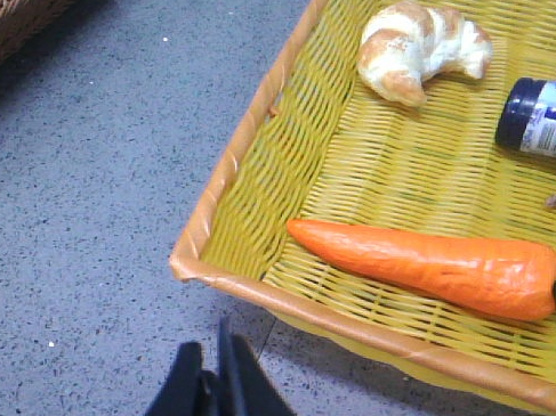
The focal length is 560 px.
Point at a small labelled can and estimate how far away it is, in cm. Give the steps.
Pixel: (536, 120)
Edges: (533, 153), (545, 81)
Apparent size = √((545 − 533)² + (153 − 81)²) = 73 px
Real size ≈ 4.6 cm
Depth = focal length × real size / apparent size = 560 × 4.6 / 73 = 35.3 cm
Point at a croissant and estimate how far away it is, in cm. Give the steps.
Pixel: (411, 42)
Edges: (361, 45), (487, 66)
Apparent size = √((487 − 361)² + (66 − 45)²) = 128 px
Real size ≈ 9.3 cm
Depth = focal length × real size / apparent size = 560 × 9.3 / 128 = 40.7 cm
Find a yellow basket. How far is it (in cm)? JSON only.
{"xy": [320, 148], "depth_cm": 39.4}
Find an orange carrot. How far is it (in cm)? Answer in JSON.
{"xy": [500, 277], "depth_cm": 28.6}
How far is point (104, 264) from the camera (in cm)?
35.1
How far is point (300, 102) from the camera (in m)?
0.389
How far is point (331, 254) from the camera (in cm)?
32.1
